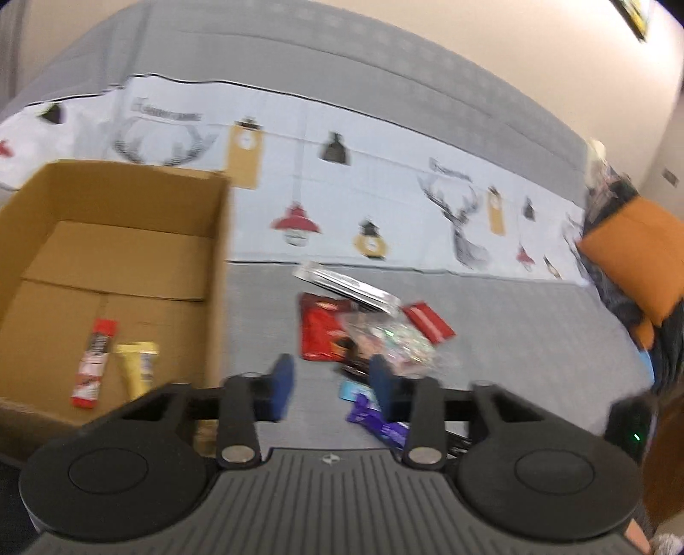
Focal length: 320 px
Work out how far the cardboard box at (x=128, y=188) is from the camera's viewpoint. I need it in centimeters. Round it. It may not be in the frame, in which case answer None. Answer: roughly 35 cm
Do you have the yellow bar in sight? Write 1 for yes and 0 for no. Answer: 1
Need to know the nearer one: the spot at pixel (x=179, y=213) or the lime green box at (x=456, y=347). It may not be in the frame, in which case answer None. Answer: None
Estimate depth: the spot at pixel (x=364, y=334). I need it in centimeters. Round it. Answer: roughly 39 cm
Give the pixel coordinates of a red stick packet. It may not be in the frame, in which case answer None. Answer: (x=94, y=363)
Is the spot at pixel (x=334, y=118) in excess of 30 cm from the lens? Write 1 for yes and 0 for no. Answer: 1
